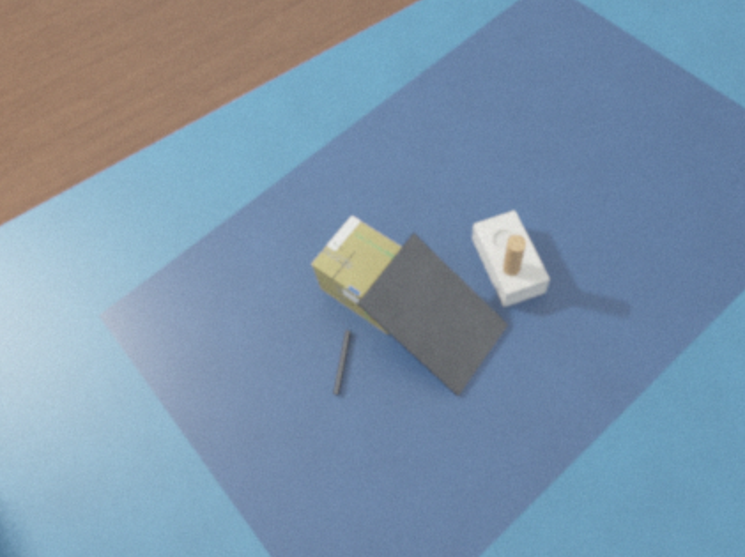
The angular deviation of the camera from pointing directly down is 25°.
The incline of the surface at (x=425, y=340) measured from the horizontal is 34°.
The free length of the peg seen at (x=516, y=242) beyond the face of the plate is 0.054m.
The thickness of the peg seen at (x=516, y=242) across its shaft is 0.017m.
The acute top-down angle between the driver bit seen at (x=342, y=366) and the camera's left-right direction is 80°.
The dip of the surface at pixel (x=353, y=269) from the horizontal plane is 0°.
